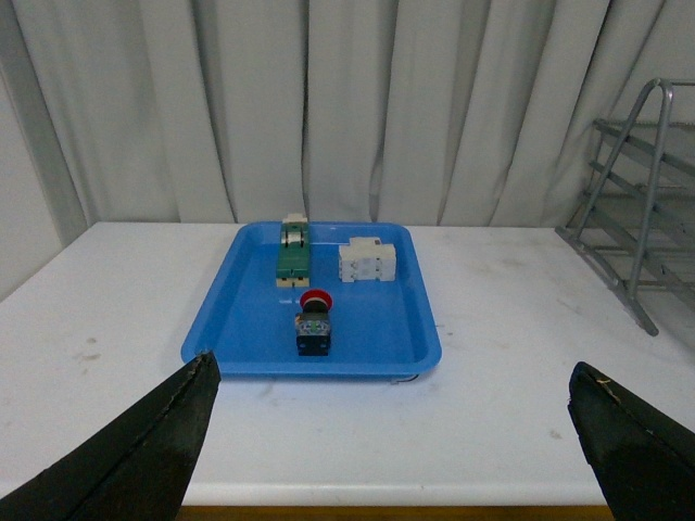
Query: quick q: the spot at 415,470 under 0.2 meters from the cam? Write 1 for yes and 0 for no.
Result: 0
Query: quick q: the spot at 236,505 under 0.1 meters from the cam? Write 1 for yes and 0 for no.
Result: 0
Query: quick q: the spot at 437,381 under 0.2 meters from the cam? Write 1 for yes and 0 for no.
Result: 0
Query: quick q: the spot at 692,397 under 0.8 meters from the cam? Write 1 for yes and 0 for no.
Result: 1
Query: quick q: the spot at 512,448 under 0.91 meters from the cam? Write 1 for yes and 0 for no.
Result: 1
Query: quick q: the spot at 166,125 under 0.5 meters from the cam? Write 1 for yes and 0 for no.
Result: 0
